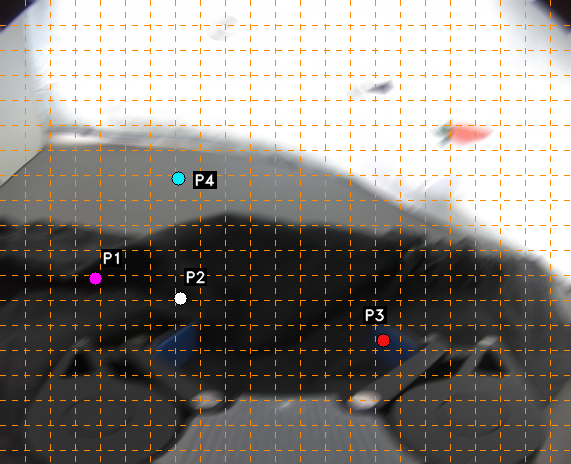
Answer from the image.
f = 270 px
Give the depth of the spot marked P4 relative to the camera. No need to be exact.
30 centimetres
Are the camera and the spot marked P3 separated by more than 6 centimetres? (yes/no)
yes
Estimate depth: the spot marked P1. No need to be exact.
14 centimetres
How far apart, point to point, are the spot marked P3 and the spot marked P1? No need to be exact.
17 centimetres
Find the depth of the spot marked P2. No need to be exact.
14 centimetres
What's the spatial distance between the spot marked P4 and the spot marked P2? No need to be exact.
21 centimetres
